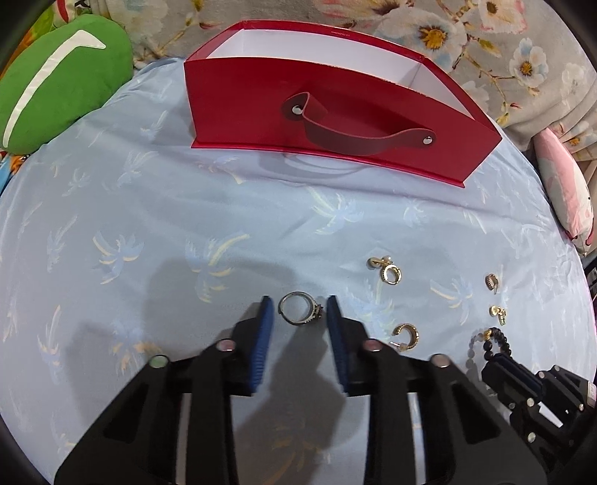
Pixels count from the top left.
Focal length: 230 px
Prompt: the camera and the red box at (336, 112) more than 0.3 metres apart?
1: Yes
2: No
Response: 2

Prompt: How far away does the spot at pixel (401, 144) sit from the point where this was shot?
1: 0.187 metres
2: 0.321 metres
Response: 1

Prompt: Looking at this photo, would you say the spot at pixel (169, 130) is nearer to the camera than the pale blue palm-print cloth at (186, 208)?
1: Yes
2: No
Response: 2

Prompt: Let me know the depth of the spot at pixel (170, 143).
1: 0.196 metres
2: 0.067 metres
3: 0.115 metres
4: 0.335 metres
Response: 1

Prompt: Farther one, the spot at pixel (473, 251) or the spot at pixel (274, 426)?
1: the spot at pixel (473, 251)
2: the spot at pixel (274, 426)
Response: 1

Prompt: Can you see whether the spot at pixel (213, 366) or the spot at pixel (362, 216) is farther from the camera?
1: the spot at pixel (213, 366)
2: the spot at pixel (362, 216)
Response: 2

